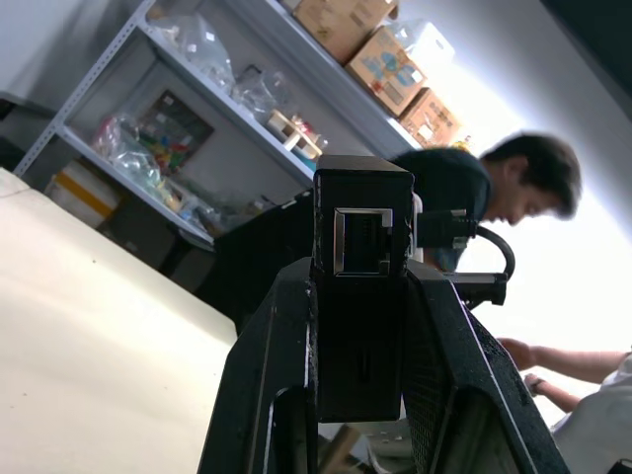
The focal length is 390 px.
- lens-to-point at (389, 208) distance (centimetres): 9
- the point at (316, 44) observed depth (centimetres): 136
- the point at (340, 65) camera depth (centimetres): 139
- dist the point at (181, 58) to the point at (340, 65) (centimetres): 56
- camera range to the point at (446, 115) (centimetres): 151
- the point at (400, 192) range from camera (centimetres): 9
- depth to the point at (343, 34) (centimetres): 136
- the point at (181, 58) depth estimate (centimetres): 134
